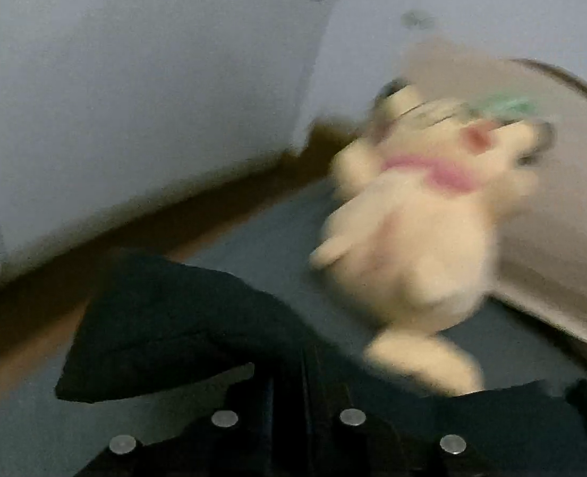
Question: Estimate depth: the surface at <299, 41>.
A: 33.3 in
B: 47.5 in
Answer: B: 47.5 in

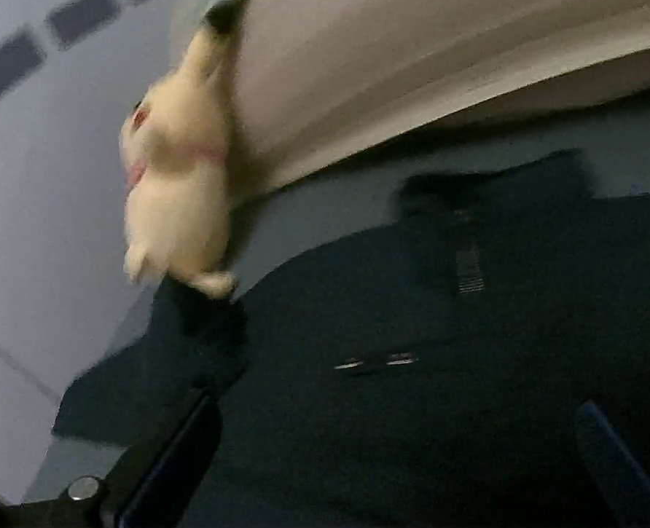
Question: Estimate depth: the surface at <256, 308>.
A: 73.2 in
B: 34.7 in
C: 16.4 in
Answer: C: 16.4 in

